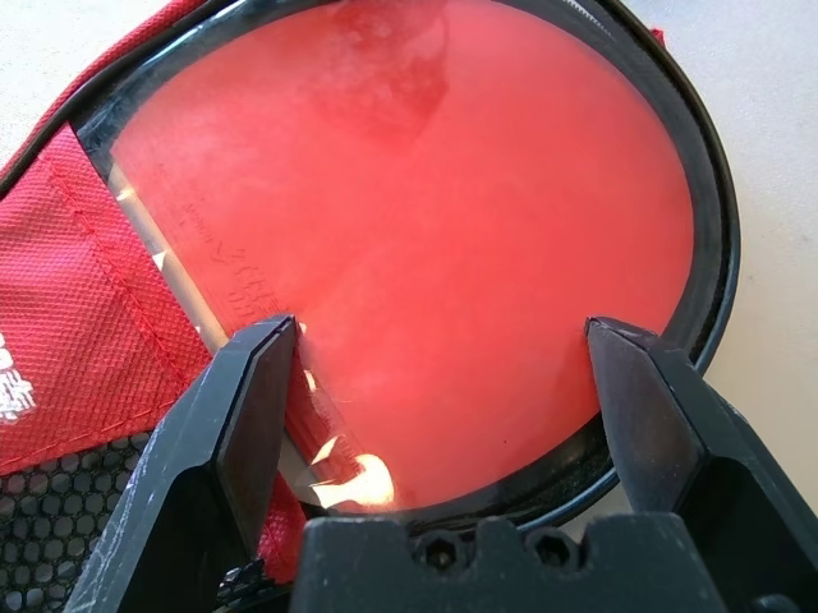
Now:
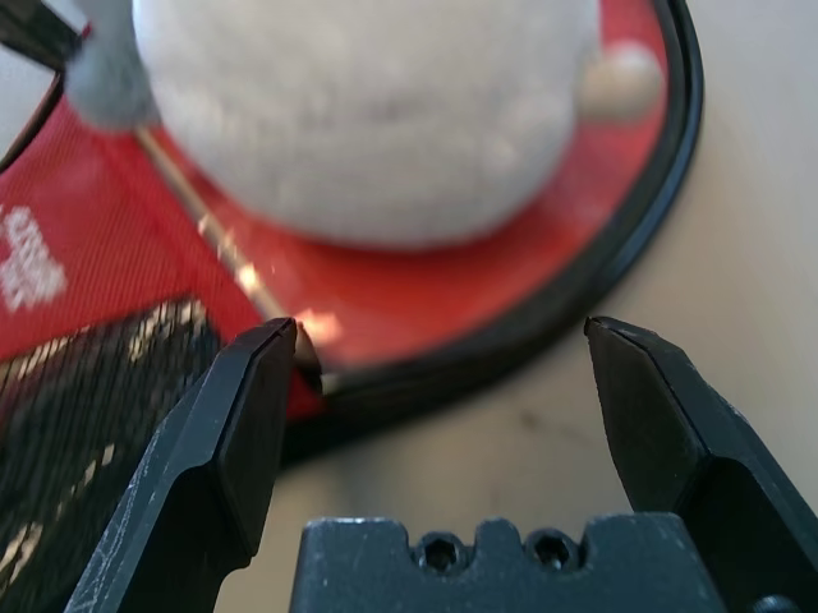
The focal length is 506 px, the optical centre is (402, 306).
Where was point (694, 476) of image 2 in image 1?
on the gripper
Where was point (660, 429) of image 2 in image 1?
on the gripper
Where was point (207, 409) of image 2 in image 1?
on the gripper
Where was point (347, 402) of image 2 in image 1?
hidden
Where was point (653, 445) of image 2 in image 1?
on the gripper
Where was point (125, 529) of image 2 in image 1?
on the gripper
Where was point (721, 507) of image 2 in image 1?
on the gripper
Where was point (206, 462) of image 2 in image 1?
on the gripper
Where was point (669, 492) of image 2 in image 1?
on the gripper
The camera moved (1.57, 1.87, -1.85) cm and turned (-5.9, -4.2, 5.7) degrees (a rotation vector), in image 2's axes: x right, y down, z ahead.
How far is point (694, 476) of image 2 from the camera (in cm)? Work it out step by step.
In image 1: it moves with the camera, so can't triangulate
Depth by eye ≈ 7.6 cm
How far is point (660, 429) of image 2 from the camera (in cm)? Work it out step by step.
In image 1: it moves with the camera, so can't triangulate
Depth by eye ≈ 8.7 cm
